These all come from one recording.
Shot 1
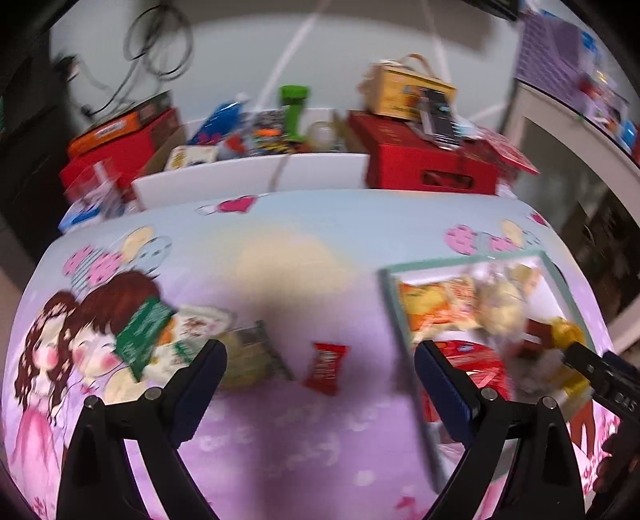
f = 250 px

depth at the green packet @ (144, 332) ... 17.8 cm
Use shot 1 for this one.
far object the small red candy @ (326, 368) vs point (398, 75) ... point (398, 75)
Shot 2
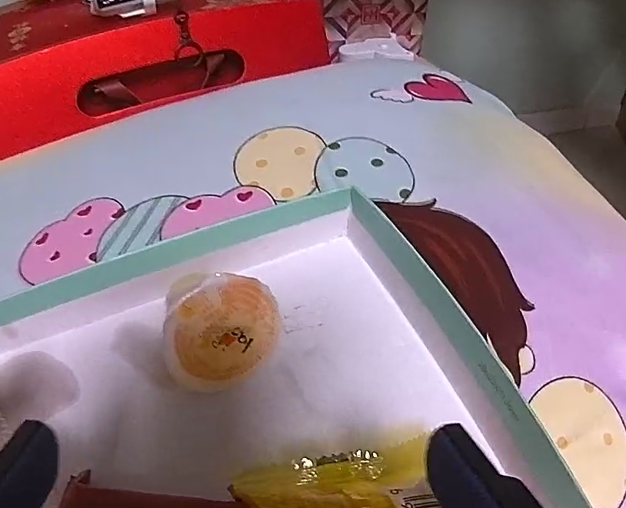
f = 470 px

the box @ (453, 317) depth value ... 17.8 cm
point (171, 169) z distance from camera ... 27.3 cm
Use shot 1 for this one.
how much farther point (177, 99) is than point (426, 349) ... 34.7 cm
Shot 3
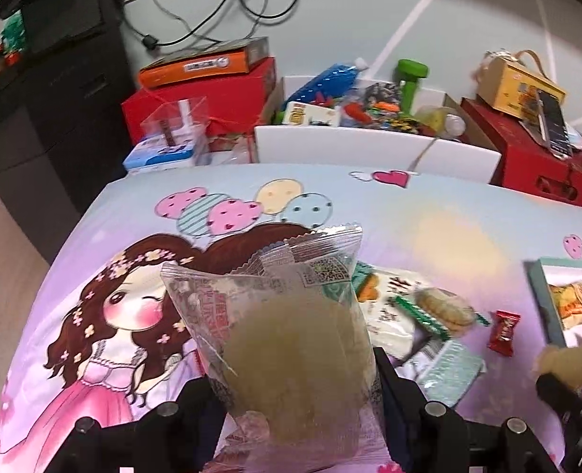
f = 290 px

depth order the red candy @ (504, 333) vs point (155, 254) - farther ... point (155, 254)
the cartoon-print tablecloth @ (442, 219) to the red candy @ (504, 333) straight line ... 16.2 cm
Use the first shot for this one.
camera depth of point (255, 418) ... 16.7 cm
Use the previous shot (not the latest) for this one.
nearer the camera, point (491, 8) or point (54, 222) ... point (54, 222)
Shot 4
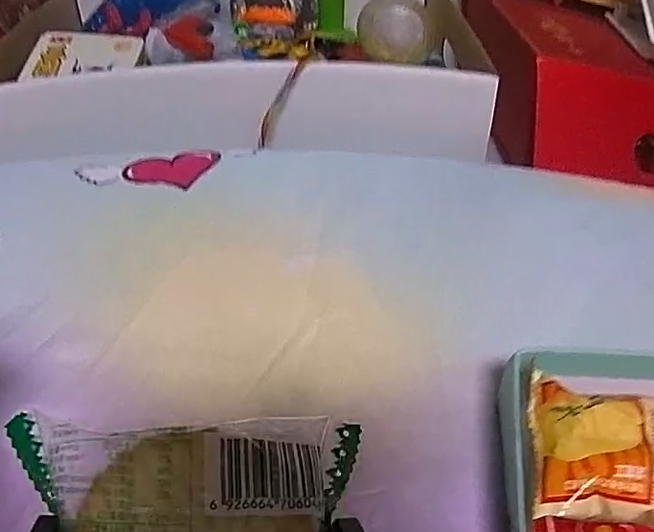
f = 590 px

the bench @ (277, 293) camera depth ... 26.3 cm
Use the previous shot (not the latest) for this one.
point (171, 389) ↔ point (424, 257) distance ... 27.5 cm
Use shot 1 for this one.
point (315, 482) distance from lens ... 13.7 cm
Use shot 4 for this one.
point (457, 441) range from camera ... 21.1 cm
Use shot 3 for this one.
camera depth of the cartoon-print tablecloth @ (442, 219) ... 32.5 cm
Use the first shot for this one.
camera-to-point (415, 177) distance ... 42.4 cm
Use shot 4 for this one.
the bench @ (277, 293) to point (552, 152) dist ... 26.3 cm
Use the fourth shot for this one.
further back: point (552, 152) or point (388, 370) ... point (552, 152)
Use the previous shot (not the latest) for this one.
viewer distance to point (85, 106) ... 43.0 cm
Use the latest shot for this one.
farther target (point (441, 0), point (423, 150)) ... point (441, 0)
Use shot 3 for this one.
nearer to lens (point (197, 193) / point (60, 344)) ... point (60, 344)
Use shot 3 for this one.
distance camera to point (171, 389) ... 20.2 cm
